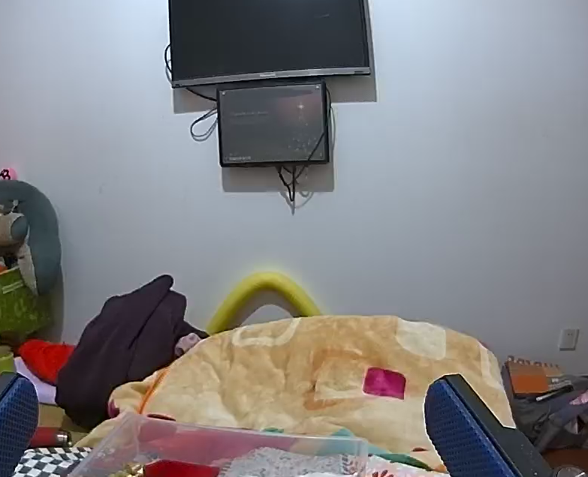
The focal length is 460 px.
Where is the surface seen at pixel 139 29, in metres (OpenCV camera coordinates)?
(-0.596, -0.849, 1.658)

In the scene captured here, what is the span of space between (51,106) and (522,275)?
206.0cm

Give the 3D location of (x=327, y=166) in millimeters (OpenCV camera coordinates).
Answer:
(125, -260, 1680)

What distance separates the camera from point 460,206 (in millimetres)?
1649

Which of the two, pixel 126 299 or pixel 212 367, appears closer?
pixel 212 367

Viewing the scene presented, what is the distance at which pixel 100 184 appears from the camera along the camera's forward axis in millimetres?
1780

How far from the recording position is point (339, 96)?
1.632 meters

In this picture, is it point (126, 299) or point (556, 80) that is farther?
point (556, 80)

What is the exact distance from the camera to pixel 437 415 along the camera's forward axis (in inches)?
4.21

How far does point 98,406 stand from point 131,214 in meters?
1.020

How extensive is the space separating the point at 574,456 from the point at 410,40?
159.2cm

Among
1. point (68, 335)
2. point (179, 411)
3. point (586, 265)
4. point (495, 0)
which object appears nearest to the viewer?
point (179, 411)

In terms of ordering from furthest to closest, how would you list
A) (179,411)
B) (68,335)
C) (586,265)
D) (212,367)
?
(68,335), (586,265), (212,367), (179,411)

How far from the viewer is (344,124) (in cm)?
164.8

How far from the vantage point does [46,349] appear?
1183mm

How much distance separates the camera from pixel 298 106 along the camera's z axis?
1.579 m

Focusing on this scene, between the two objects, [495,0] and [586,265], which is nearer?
[495,0]

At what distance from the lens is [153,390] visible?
0.885 metres

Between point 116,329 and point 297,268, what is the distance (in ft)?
2.742

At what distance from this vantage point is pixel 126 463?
430 millimetres

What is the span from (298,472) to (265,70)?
1417 mm

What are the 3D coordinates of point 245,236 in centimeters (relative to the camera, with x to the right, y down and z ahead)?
(-18.5, -0.7, 175.8)

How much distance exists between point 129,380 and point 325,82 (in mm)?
1168
